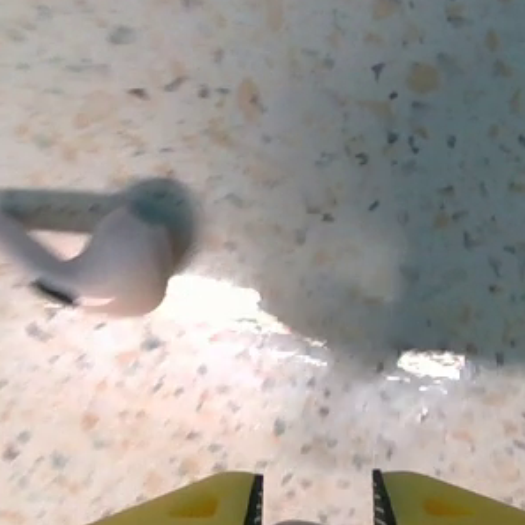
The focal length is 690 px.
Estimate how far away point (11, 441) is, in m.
0.133
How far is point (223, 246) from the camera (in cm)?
10.8
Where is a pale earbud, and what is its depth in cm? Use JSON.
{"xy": [119, 276], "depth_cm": 10.0}
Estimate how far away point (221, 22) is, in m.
0.094
